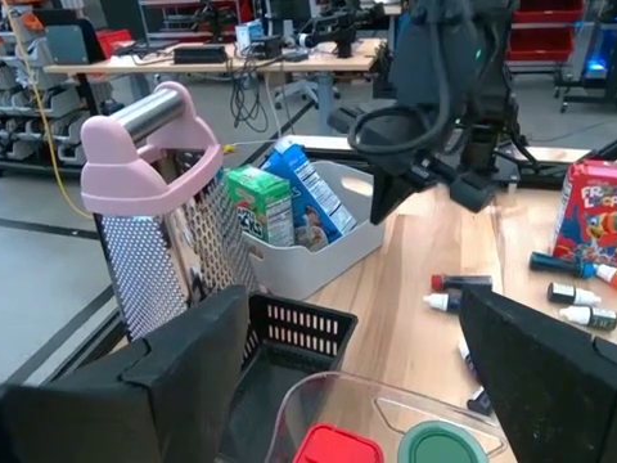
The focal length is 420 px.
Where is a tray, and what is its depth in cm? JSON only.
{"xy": [300, 332], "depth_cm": 40.4}
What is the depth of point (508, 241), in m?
0.552
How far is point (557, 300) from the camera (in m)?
0.443
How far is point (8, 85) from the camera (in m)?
2.521
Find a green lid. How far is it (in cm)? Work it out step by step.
Location: (437, 443)
Opposite edges: (400, 441), (477, 441)
Span in pixels = 477 - 400 = 77 px
Physical span: about 4.1 cm
Depth = focal length * physical span / span in pixels = 420 * 4.1 / 77 = 22.4 cm
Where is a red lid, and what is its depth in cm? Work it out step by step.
Location: (332, 444)
Opposite edges: (302, 443), (375, 443)
Span in pixels = 375 - 302 = 73 px
Physical span: about 4.3 cm
Depth = focal length * physical span / span in pixels = 420 * 4.3 / 73 = 24.7 cm
